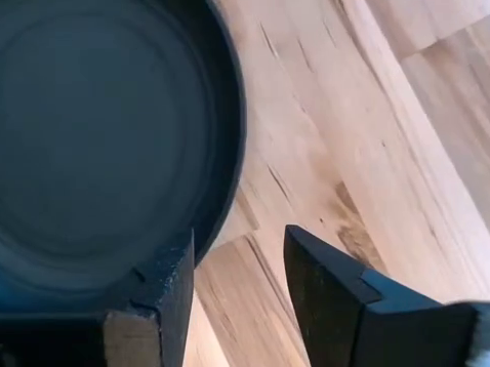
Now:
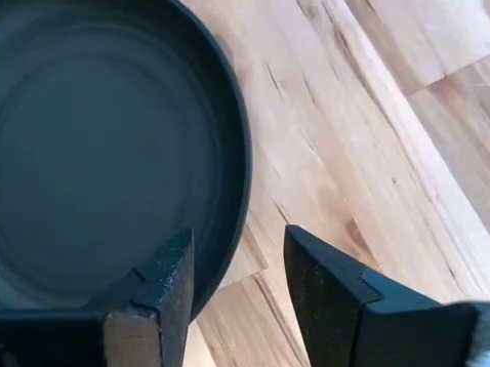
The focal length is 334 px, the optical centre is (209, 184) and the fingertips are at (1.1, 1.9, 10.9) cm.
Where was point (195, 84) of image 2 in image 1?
[189, 46]
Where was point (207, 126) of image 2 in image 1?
[201, 89]
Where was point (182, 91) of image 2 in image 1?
[177, 53]
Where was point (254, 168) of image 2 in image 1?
[248, 132]
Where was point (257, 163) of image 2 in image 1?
[251, 125]
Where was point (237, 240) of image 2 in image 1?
[230, 204]
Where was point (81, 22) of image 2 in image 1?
out of view
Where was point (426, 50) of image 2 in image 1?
[421, 14]
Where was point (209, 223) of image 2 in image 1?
[203, 186]
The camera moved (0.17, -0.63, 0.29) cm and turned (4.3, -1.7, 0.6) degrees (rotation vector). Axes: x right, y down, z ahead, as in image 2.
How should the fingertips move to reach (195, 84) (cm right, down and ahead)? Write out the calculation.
Match in image 1: (189, 46)
Lens distortion: small
Corrected for the turn = (189, 46) rotated by (-4.3, 1.7, -0.6) degrees = (198, 75)
Parallax in y = 75 - 84 = -9 px, too small to triangulate
Estimated depth ≈ 16.0 cm
Right of the camera = (x - centre x) · depth / focal length = (195 - 209) · 16.0 / 334 = -0.7 cm
Down from the camera = (y - centre y) · depth / focal length = (84 - 184) · 16.0 / 334 = -4.8 cm
Offset = (right, down, depth) - fingertips = (-0.7, -4.8, 16.0) - (1.1, 1.9, 10.9) = (-1.8, -6.7, 5.1) cm
If I closed now, would that point be between the fingertips? no
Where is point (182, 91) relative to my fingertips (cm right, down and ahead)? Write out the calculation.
Match in image 1: (177, 53)
Lens distortion: small, but the shift is too small to rely on once the turn is undone
Estimated depth ≈ 16.4 cm
Right of the camera = (x - centre x) · depth / focal length = (182 - 209) · 16.4 / 334 = -1.3 cm
Down from the camera = (y - centre y) · depth / focal length = (91 - 184) · 16.4 / 334 = -4.6 cm
Offset = (right, down, depth) - fingertips = (-1.3, -4.6, 16.4) - (1.1, 1.9, 10.9) = (-2.4, -6.5, 5.5) cm
If I closed now, would that point be between the fingertips? no
